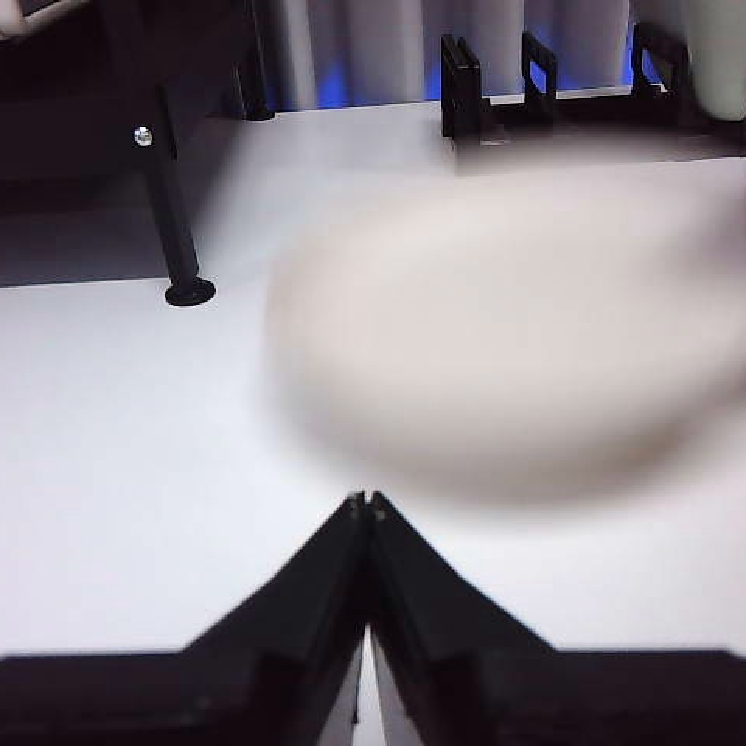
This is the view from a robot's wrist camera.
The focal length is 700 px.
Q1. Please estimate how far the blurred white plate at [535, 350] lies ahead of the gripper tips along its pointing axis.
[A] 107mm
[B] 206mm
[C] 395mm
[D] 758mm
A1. B

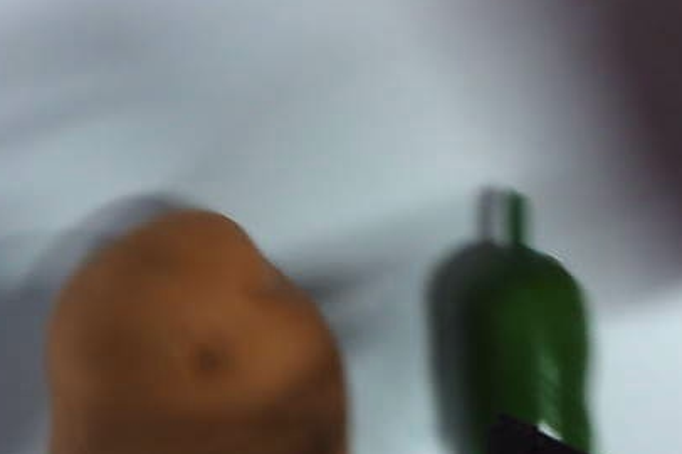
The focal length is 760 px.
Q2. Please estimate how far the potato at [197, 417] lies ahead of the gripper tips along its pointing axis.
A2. 19mm

